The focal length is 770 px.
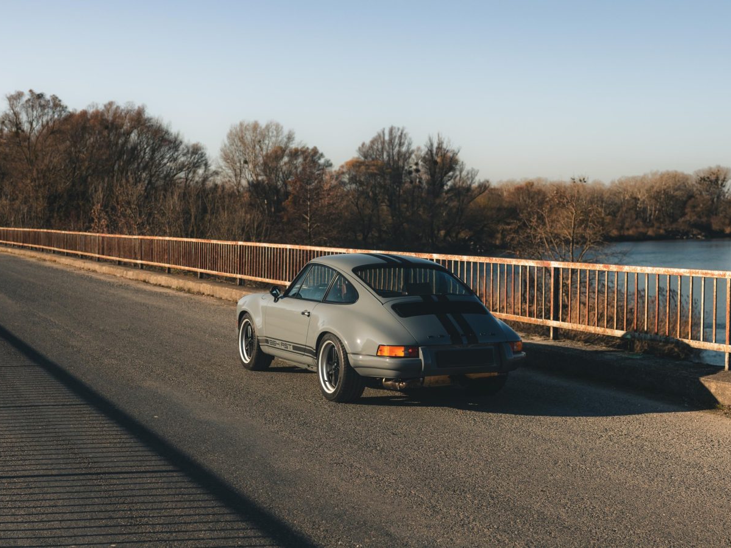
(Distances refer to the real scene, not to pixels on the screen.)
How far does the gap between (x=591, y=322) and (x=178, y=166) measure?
7143 cm

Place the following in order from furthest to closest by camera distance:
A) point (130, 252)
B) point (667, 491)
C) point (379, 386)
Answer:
1. point (130, 252)
2. point (379, 386)
3. point (667, 491)

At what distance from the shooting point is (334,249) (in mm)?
15079

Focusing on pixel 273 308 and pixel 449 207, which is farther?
pixel 449 207

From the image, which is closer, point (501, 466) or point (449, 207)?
point (501, 466)

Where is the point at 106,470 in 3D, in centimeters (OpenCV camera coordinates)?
(-174, 132, 517)

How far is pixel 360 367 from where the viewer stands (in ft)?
23.2

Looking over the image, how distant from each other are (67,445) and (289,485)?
77.2 inches

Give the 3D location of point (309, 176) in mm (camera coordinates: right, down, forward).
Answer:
(-5540, -9547, 75741)

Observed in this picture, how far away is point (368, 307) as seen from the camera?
24.1 feet

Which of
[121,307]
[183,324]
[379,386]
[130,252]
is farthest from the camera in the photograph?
[130,252]

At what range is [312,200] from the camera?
69.8 m

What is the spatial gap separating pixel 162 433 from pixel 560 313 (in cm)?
610

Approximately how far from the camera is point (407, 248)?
70.9 m

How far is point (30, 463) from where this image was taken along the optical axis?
533cm

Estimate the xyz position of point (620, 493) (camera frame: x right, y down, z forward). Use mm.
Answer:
(1586, 1367, 4824)

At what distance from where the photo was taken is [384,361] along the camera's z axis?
686 centimetres

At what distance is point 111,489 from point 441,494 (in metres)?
2.05

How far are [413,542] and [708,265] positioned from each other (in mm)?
36899

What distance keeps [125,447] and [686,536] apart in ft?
12.6

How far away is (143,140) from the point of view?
251 ft

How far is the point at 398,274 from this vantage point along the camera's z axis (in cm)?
785

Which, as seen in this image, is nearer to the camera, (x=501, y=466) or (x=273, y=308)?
(x=501, y=466)
